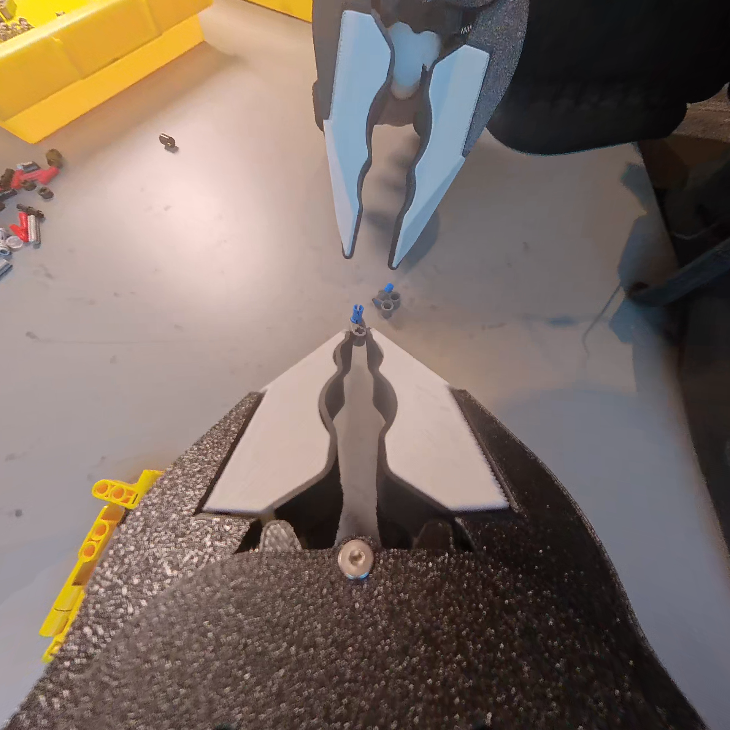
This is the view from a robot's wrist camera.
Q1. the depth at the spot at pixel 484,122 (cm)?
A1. Approximately 15.0 centimeters.

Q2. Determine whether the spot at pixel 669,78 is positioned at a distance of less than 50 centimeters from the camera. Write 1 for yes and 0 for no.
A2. 1

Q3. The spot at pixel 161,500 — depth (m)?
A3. Approximately 0.065 meters.

